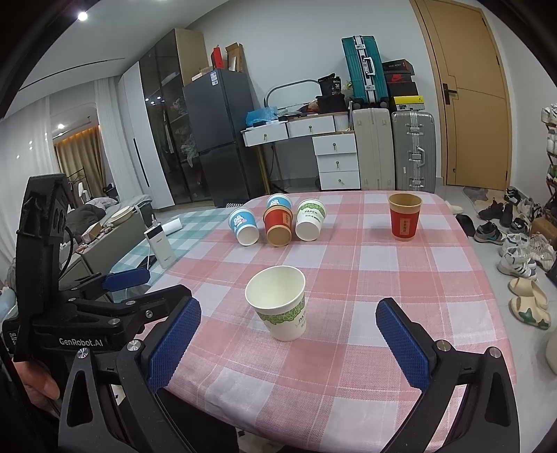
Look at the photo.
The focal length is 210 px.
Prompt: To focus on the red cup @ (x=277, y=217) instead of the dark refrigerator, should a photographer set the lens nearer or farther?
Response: Nearer

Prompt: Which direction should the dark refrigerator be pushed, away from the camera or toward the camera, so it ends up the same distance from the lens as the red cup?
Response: Toward the camera

